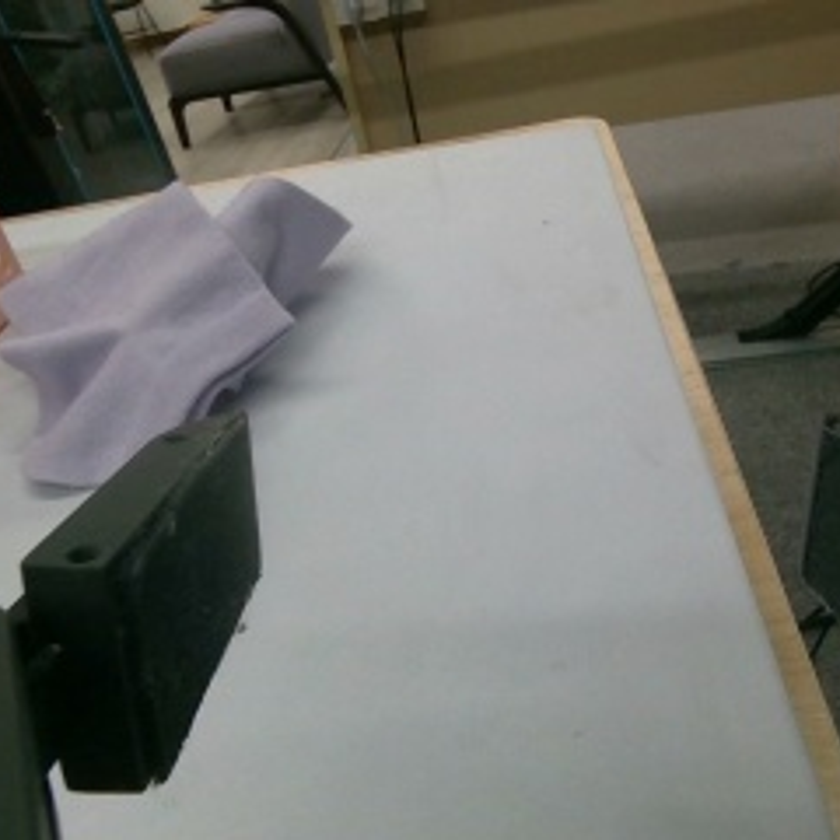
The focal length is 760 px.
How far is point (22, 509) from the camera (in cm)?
22.8
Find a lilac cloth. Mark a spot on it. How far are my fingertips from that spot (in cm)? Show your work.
Where the fingertips would meet: at (530, 463), depth: about 11.2 cm
Lilac cloth: at (148, 316), depth: about 24.3 cm
Ahead = object depth - fingertip depth = 24.3 - 11.2 = 13.1 cm
Right of the fingertips: about -11.2 cm
Down from the fingertips: about -3.9 cm
Straight-line distance = sqrt(ahead^2 + right^2 + down^2) = sqrt(13.1^2 + (-11.2)^2 + (-3.9)^2) = 17.7 cm
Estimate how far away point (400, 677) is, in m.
0.155
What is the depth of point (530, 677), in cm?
14.9
